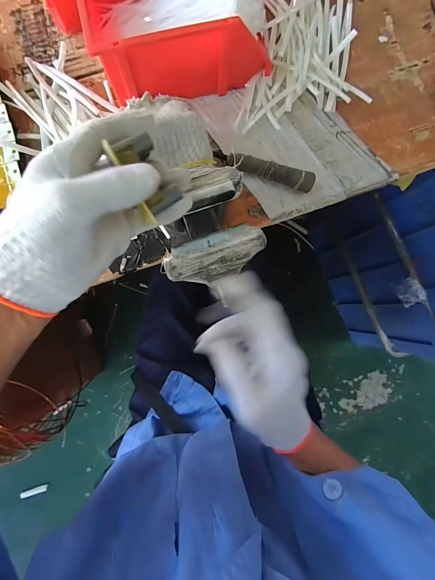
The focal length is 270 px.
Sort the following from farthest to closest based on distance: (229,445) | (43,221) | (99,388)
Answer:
(99,388)
(229,445)
(43,221)

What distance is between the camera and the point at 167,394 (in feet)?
1.636

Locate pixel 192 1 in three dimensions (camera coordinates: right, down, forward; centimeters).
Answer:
(-3.4, -39.2, 32.6)

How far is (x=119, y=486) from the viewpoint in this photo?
0.325 metres

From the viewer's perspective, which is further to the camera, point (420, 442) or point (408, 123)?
point (420, 442)

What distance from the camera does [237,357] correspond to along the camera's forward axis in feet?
0.876

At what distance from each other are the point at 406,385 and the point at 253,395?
4.260ft

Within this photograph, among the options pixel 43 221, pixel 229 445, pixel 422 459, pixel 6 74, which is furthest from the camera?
pixel 422 459

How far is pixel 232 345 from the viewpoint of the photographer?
268 millimetres

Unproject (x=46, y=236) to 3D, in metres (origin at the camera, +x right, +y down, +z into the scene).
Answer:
(-0.101, -0.033, 0.152)

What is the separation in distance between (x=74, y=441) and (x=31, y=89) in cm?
120.9

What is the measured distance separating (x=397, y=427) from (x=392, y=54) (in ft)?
4.371

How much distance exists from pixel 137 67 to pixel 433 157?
472 millimetres

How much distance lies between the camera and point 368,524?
0.252 m

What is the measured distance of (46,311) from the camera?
19.0 cm

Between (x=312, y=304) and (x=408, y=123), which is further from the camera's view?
(x=312, y=304)

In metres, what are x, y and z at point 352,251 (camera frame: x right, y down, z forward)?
(0.469, -0.144, 0.945)

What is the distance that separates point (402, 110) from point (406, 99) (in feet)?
0.078

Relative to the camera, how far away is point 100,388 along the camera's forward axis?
112.1 cm

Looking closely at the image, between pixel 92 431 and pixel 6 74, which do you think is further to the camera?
pixel 92 431

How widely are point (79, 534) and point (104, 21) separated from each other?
623 millimetres

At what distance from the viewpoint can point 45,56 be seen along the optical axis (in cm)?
41.3

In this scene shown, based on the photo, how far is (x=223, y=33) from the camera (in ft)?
1.028
